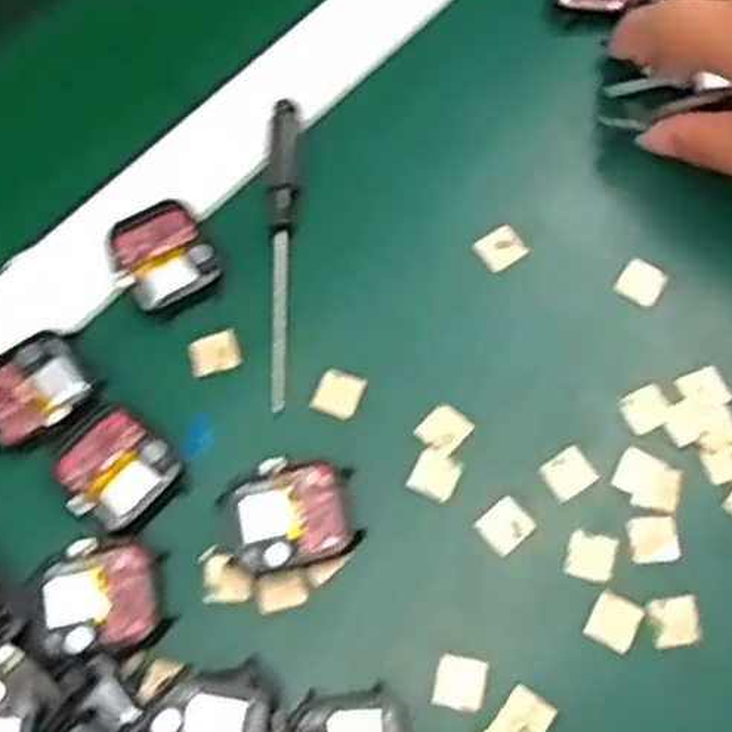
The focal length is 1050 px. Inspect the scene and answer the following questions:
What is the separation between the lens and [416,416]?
15.59 inches

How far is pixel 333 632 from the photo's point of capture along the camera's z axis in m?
0.37

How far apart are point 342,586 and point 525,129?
0.21 metres

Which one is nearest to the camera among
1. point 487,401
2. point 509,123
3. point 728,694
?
point 728,694

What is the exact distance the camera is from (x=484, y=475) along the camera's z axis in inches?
15.21

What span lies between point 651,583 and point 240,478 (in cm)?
15.1

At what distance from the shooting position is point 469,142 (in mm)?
436

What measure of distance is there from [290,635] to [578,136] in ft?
0.77

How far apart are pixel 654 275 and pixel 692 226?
0.109ft

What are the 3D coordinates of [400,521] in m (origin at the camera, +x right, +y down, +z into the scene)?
(0.012, 0.055, 0.380)

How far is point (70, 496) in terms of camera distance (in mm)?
385

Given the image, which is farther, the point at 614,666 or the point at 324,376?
the point at 324,376

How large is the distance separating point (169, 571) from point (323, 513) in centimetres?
5.8

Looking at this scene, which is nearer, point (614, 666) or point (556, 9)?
point (614, 666)

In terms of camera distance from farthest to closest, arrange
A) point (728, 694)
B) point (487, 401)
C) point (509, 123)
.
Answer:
1. point (509, 123)
2. point (487, 401)
3. point (728, 694)

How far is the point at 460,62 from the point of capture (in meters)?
0.45

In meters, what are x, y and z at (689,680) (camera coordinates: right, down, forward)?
(0.109, 0.106, 0.358)

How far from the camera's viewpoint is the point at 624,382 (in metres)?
0.39

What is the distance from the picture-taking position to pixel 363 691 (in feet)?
1.18

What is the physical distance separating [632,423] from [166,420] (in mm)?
174

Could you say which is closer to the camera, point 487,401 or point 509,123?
point 487,401

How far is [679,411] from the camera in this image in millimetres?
389

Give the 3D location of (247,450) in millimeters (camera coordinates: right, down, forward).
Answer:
(-44, 31, 393)
